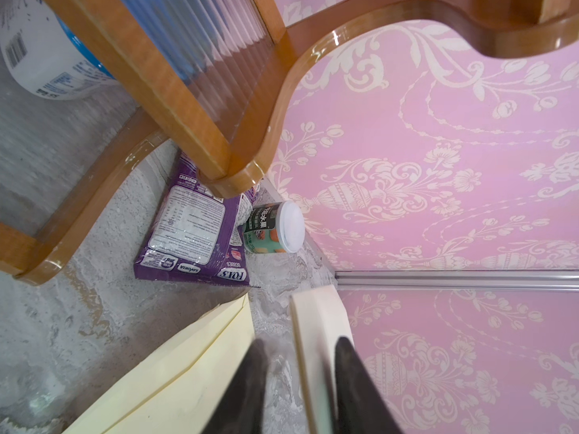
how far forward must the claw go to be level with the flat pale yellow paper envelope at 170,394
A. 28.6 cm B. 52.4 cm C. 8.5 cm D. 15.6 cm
C. 8.5 cm
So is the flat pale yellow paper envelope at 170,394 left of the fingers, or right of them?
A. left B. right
A. left
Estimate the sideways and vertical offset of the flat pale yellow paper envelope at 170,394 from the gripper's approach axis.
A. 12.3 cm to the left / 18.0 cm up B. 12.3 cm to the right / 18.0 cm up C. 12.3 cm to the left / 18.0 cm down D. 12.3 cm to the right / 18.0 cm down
C. 12.3 cm to the left / 18.0 cm down
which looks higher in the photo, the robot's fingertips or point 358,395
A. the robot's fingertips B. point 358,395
A. the robot's fingertips
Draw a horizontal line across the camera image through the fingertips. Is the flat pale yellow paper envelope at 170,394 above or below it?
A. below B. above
A. below
